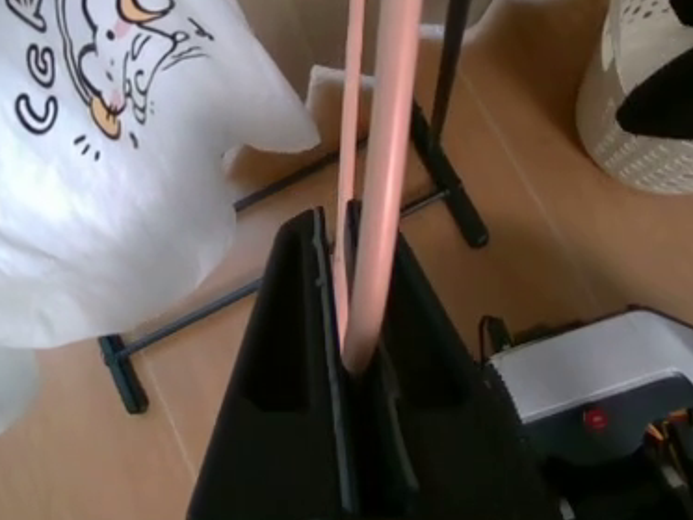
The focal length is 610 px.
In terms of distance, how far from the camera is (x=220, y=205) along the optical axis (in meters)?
0.835

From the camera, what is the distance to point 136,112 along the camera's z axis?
55.2cm

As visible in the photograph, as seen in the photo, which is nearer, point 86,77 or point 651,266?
point 86,77

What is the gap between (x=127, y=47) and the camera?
526mm

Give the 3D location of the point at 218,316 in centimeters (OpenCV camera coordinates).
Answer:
(-25.8, 11.5, 120.8)

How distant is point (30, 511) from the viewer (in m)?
1.198

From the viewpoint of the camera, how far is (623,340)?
87.4cm

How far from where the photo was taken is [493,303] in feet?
3.772

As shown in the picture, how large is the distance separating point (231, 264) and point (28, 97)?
2.764 ft

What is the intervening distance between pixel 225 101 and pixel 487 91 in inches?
26.72

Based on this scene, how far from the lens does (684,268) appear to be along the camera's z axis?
3.695ft

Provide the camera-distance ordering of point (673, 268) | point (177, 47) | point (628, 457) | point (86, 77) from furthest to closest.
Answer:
point (673, 268), point (628, 457), point (177, 47), point (86, 77)

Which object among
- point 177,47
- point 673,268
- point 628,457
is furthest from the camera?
point 673,268

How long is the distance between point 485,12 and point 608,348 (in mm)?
728

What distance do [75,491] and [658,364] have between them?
1085 mm

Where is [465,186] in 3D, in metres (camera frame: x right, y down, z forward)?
(0.227, -0.141, 1.188)

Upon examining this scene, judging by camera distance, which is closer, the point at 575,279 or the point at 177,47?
the point at 177,47

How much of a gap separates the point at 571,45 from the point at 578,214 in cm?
33.8

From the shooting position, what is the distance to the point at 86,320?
1.532 feet

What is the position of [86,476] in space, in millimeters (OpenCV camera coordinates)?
(-531, 444, 1196)

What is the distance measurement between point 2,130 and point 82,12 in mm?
134

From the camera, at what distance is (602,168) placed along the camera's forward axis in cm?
114.7

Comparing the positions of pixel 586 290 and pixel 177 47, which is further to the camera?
pixel 586 290
